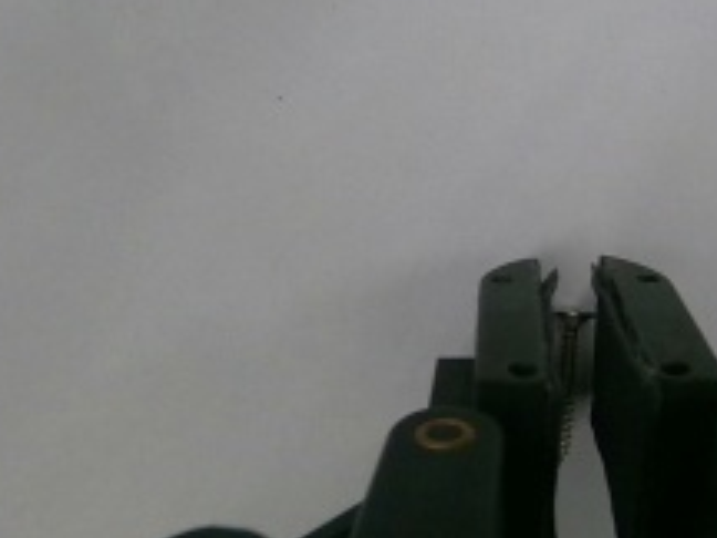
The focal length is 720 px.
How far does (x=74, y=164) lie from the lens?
121mm

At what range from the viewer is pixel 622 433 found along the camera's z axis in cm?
7.5

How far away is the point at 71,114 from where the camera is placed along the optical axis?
12.2 centimetres

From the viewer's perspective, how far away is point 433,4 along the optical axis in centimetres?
11.3

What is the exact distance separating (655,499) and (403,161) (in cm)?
6.4

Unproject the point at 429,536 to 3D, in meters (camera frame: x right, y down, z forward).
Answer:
(0.006, 0.020, 0.054)

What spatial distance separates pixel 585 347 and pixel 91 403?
0.251ft

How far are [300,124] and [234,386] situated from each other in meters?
0.042

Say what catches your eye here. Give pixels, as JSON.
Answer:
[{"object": "small metal screw", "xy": [565, 376]}]

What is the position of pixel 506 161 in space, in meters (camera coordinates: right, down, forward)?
(0.023, -0.017, 0.110)

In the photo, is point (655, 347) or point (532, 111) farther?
point (532, 111)

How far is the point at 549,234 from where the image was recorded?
109mm

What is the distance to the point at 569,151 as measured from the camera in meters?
0.109

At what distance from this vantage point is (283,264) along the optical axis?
11.6 cm

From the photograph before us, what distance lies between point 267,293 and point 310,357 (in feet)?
0.039

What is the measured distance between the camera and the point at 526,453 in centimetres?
7.1

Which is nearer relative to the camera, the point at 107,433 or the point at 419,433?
the point at 419,433
